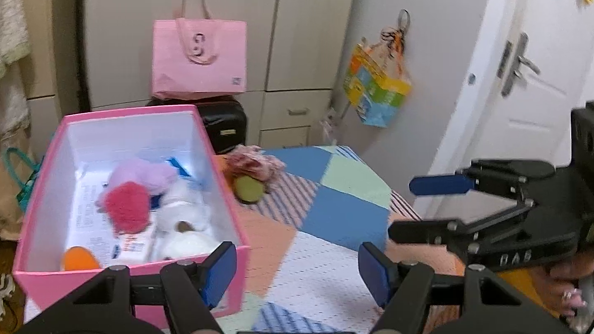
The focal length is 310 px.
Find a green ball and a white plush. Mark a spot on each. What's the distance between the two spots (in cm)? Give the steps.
Green ball: at (249, 188), depth ≈ 43.1 cm
White plush: at (185, 239), depth ≈ 25.7 cm
Difference in the image plane ≈ 5.0 cm
Depth difference = 43.1 - 25.7 = 17.4 cm
Straight-line distance = √(difference in the image plane² + depth difference²) = √(5.0² + 17.4²) = 18.1 cm
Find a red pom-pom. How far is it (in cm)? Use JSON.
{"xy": [126, 205], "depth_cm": 31.9}
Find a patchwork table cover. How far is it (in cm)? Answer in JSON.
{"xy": [332, 210], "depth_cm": 46.5}
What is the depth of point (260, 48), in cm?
112.1
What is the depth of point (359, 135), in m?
1.286
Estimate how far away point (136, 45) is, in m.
0.890
